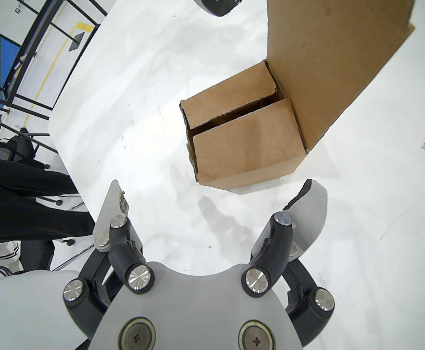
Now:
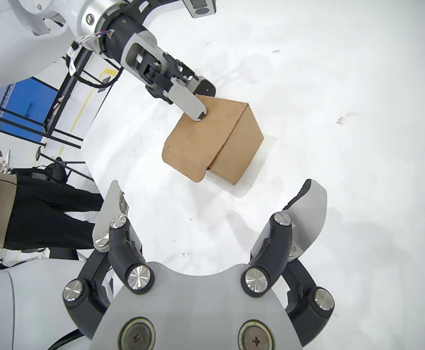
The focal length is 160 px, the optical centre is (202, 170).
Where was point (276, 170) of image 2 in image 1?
[333, 198]
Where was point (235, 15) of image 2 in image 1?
out of view
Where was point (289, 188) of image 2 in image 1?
[350, 224]
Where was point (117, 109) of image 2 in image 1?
[95, 76]
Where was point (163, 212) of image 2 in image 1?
[166, 228]
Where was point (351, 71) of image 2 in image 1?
out of view
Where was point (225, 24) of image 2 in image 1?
out of view
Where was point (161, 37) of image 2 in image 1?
out of view
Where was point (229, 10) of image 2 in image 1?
out of view
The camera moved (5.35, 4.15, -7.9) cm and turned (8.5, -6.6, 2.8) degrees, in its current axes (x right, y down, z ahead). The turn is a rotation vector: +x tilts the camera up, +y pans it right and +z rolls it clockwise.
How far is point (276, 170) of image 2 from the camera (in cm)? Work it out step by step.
Same point in image 1: (333, 198)
Lens distortion: too large to triangulate
Estimated depth ≈ 21.0 cm
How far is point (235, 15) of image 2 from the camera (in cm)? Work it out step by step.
Same point in image 1: out of view, so can't triangulate
Estimated depth ≈ 33.2 cm
